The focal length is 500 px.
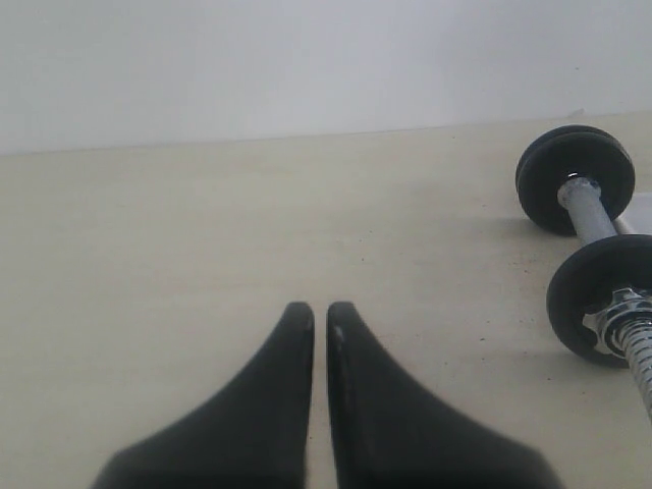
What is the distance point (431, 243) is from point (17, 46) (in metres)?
0.502

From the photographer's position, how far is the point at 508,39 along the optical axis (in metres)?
0.580

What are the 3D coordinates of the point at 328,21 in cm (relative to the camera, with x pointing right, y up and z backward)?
(0.5, 22.4, -56.4)

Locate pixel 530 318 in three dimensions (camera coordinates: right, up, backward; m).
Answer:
(0.138, -0.064, -0.337)

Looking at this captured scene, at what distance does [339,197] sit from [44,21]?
0.378 meters

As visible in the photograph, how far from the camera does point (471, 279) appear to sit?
14.74 inches

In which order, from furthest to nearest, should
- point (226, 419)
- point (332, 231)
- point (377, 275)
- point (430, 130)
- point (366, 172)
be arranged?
point (430, 130)
point (366, 172)
point (332, 231)
point (377, 275)
point (226, 419)

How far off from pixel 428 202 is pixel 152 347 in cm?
27.6

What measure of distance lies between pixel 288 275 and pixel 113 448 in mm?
167

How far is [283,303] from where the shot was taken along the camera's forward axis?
36.3 cm

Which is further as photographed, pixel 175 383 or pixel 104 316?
pixel 104 316

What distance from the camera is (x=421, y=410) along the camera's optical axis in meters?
0.074

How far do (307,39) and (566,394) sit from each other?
448 millimetres

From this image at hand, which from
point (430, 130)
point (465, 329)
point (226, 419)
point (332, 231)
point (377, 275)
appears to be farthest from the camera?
point (430, 130)

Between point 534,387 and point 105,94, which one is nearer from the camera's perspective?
point 534,387

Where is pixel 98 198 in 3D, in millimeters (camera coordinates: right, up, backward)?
(-231, 24, -517)

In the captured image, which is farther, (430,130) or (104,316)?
(430,130)

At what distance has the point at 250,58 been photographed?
58.2cm

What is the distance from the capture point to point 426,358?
0.311 m

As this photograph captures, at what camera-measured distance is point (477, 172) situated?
0.521 m

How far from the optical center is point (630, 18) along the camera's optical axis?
56.7 cm

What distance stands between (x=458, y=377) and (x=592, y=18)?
47.3cm

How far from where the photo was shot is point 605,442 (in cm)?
25.9
